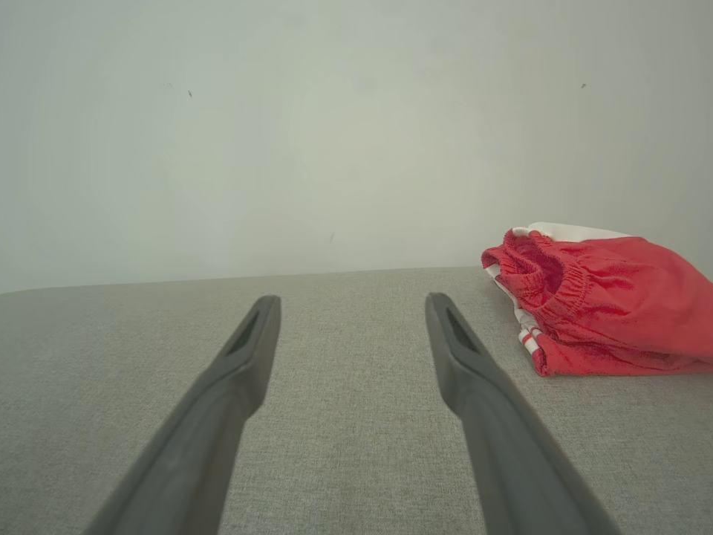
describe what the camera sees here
A bunched-up red and white piece of fabric sits on a grey textured surface at the right, partly cut off by the frame. Two grey gripper fingers reach in from the bottom with nothing between them. Behind is a pale, plain wall with a few small marks.
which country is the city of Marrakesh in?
Morocco
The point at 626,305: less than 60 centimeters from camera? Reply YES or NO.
YES.
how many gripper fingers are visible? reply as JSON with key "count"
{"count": 2}
